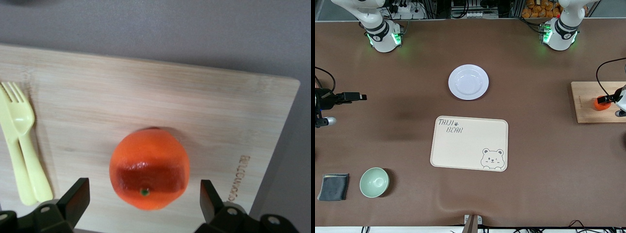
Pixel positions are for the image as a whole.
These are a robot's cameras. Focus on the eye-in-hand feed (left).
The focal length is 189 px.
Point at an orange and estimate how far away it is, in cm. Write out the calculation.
Position in the image: (149, 168)
Endpoints: (121, 198), (178, 141)
Apparent size = √((178 − 121)² + (198 − 141)²) = 81 px
Physical size ≈ 7.3 cm
Distance from the camera = focal length × physical size / apparent size = 189 × 7.3 / 81 = 17.0 cm
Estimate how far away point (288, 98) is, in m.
0.177
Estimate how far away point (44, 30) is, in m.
0.182
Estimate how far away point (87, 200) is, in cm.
15.0
